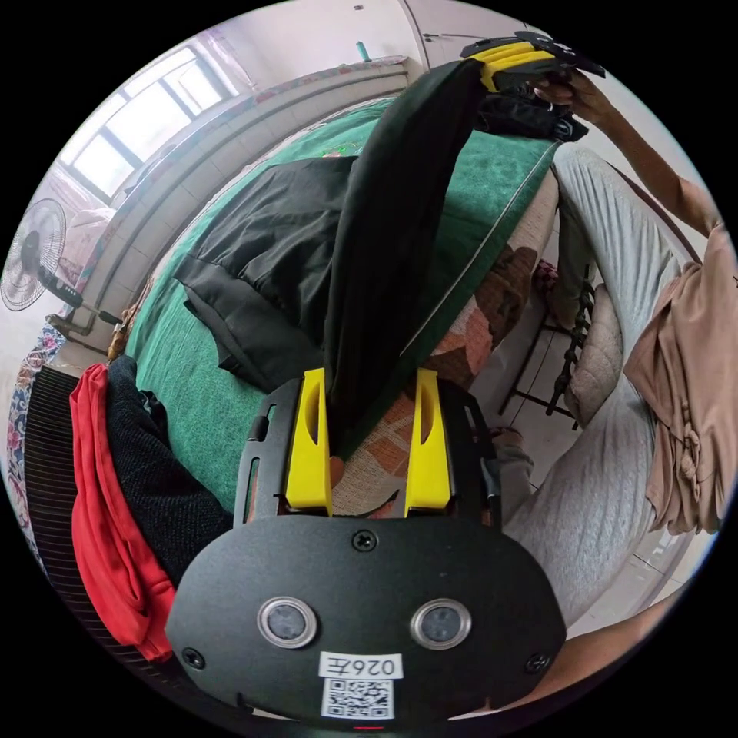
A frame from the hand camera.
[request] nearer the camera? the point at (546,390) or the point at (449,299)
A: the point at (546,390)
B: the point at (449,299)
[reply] B
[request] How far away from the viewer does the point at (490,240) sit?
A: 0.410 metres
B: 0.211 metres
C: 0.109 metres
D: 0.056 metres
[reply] B
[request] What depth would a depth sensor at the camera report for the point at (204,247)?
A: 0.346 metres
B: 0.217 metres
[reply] A
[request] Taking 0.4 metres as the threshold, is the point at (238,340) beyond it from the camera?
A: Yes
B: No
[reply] B
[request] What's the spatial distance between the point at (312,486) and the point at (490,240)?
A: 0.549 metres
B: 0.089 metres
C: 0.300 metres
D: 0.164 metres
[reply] C
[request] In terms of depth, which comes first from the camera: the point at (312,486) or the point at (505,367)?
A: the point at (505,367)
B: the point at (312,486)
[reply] B
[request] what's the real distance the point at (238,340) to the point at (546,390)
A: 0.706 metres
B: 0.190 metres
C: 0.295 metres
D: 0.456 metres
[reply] A
